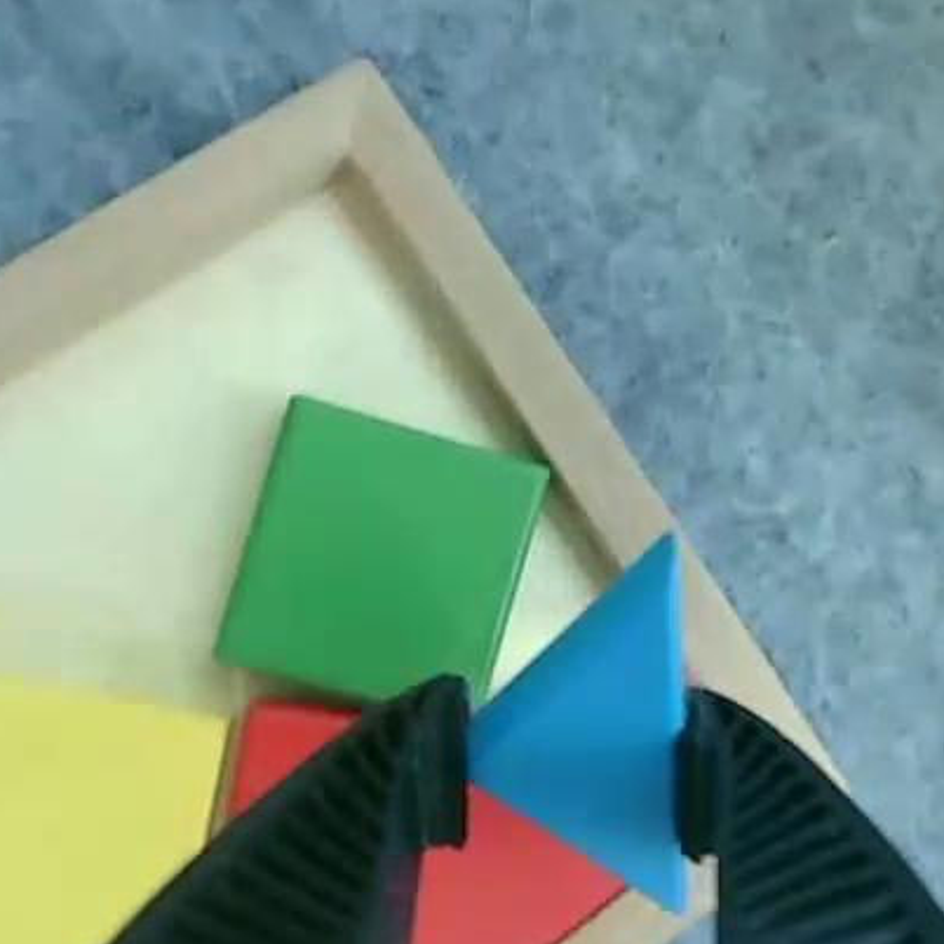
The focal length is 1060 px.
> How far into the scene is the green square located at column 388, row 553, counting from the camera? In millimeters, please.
138 mm
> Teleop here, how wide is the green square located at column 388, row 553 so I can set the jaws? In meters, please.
0.035 m
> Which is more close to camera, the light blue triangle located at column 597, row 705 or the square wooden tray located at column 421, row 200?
The light blue triangle
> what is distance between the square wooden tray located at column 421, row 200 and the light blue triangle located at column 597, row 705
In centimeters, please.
7.3 cm
